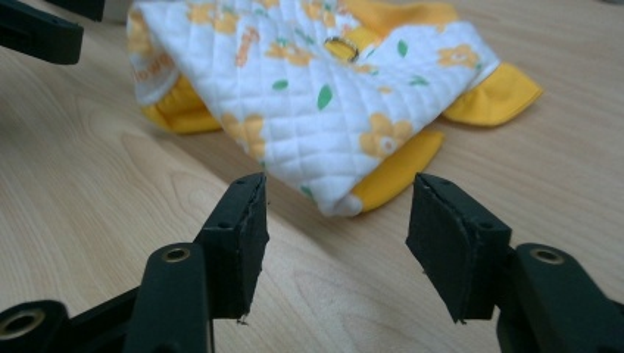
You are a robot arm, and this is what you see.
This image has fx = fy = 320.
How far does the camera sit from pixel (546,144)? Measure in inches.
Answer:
7.3
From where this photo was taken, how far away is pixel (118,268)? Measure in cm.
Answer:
15.4
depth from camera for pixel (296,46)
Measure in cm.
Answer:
16.9
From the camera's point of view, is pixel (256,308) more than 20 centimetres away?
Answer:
No
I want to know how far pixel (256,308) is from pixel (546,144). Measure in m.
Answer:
0.184
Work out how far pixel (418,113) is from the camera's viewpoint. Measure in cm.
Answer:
16.0
